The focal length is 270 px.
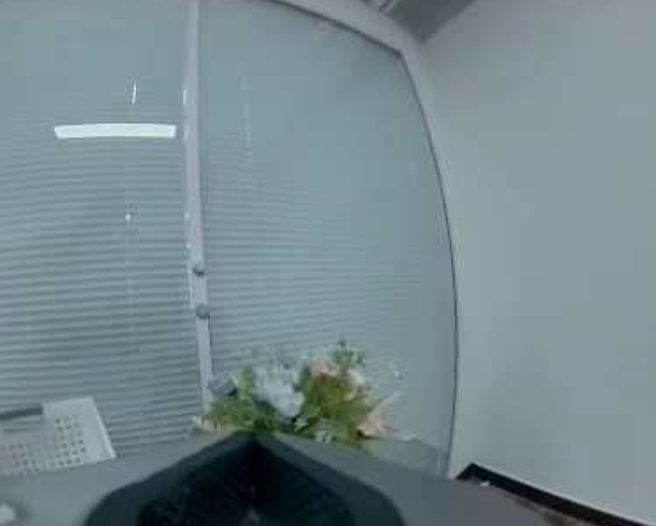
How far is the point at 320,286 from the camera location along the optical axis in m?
0.821

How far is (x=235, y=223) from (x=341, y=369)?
0.518 m

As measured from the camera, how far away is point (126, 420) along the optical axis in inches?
17.79

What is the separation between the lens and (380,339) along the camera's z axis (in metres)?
0.938

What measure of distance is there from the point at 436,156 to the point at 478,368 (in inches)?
41.06

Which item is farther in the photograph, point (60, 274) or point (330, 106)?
point (330, 106)

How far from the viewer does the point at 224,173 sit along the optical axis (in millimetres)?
698

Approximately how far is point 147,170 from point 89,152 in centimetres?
16.8

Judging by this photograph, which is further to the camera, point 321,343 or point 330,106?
point 330,106

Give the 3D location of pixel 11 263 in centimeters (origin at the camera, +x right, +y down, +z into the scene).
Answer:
(-72.0, -2.8, 34.6)

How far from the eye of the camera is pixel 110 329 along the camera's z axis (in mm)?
474

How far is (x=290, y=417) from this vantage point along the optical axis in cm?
27.2

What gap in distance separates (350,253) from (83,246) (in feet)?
2.565

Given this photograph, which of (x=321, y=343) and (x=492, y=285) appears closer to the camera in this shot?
(x=321, y=343)

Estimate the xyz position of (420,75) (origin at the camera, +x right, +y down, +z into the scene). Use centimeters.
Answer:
(56.9, -106.3, 141.5)

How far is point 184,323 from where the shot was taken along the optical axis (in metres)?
0.580

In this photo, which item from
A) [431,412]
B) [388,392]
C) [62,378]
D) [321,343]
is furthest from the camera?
[431,412]

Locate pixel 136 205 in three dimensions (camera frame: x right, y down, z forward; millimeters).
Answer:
(-468, -161, 555)

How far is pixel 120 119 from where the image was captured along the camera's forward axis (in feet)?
1.812

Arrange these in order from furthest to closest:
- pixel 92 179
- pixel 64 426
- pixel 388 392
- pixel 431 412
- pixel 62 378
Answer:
pixel 431 412 > pixel 388 392 > pixel 92 179 > pixel 62 378 > pixel 64 426

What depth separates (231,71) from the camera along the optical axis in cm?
76.8

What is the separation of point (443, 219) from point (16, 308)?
159.6cm

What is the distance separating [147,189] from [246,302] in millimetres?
400
